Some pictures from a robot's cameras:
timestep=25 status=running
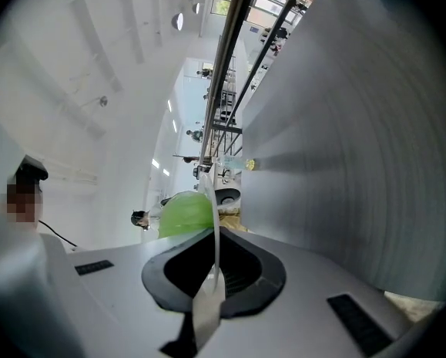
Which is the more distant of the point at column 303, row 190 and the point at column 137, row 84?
the point at column 137, row 84
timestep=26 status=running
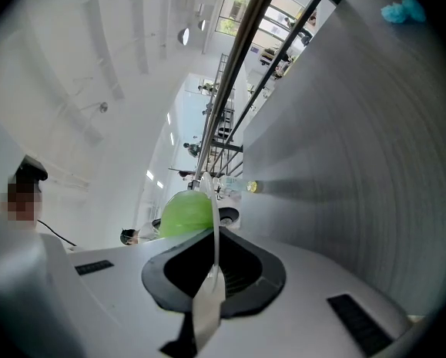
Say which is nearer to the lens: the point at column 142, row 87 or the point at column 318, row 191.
the point at column 318, row 191
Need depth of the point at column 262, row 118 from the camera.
63.5 centimetres
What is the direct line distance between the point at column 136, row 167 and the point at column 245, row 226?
333.9 centimetres
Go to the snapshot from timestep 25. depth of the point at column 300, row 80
28.6 centimetres
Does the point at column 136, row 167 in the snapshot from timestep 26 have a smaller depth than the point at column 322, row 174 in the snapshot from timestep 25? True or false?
false
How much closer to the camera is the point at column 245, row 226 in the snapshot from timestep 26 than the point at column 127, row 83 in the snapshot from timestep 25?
148.9 centimetres
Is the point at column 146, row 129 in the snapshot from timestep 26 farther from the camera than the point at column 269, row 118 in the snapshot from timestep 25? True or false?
true
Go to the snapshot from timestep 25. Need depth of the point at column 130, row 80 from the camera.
217.5 centimetres
